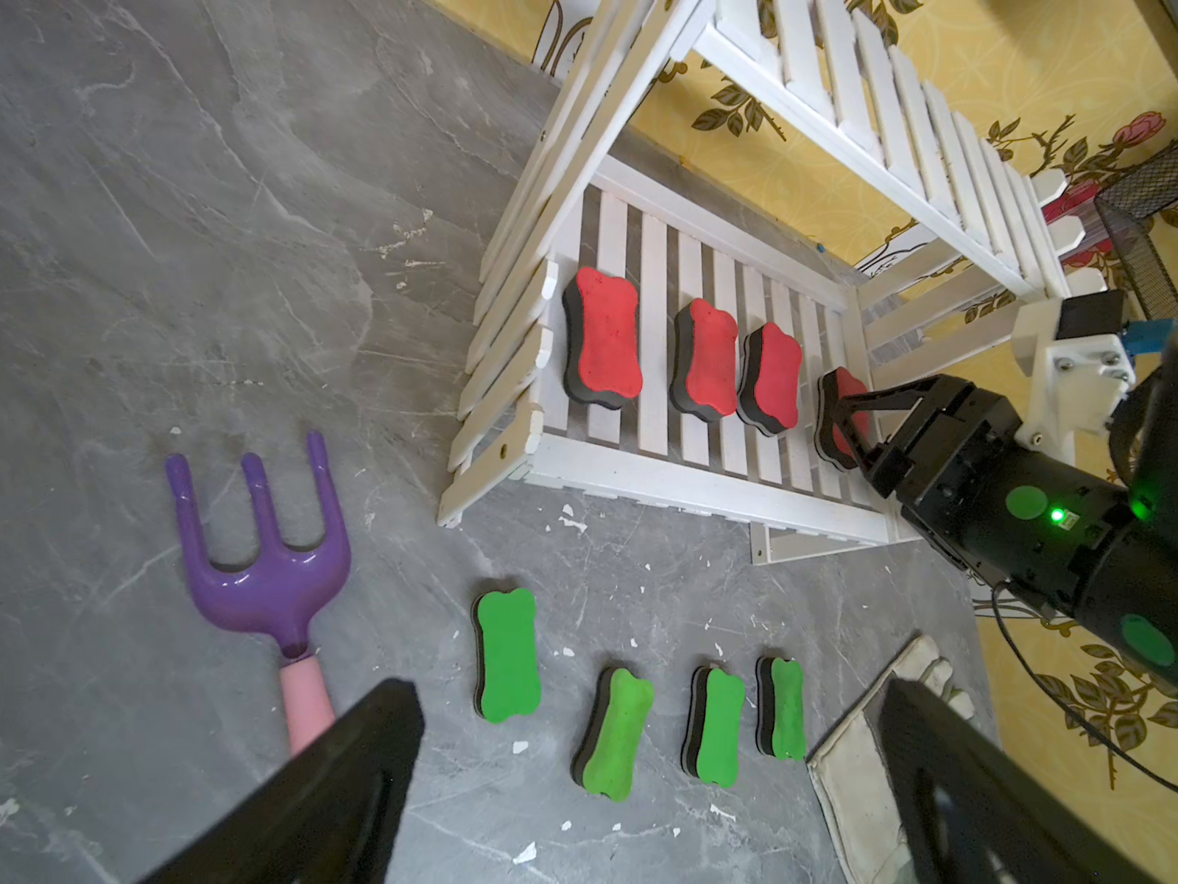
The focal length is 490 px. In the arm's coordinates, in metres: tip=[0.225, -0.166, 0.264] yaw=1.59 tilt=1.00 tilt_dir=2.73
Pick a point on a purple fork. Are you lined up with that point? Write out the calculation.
Purple fork: pixel (269, 597)
Going straight down, the gripper lands at: (410, 670)
Gap right in the picture ≈ -0.078 m
Gap up in the picture ≈ 0.036 m
Picture right, in the arm's axes = (cos(yaw), sin(yaw)) = (cos(1.59), sin(1.59)) = (-0.019, 1.000)
Picture up, in the arm's axes = (-sin(yaw), cos(yaw)) = (-1.000, -0.019)
Move = gap right × picture right + gap up × picture up = -0.078 × (-0.019, 1.000) + 0.036 × (-1.000, -0.019) = (-0.035, -0.079) m
Target = tip + move = (0.225, -0.166) + (-0.035, -0.079) = (0.190, -0.245) m
Distance to move = √((-0.035)² + (-0.079)²) = 0.086 m
Lined up (within 0.02 m)? 0.086 ≥ 0.02, so no
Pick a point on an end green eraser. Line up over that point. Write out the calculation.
End green eraser: pixel (716, 704)
Going straight down, the gripper lands at: (410, 670)
Gap right in the picture ≈ 0.221 m
Gap up in the picture ≈ -0.025 m
Picture right, in the arm's axes = (cos(yaw), sin(yaw)) = (cos(1.59), sin(1.59)) = (-0.019, 1.000)
Picture up, in the arm's axes = (-sin(yaw), cos(yaw)) = (-1.000, -0.019)
Move = gap right × picture right + gap up × picture up = 0.221 × (-0.019, 1.000) + (-0.025) × (-1.000, -0.019) = (0.021, 0.221) m
Target = tip + move = (0.225, -0.166) + (0.021, 0.221) = (0.246, 0.055) m
Distance to move = √(0.021² + 0.221²) = 0.222 m
Lined up before moving (within 0.02 m)? 0.222 ≥ 0.02, so no
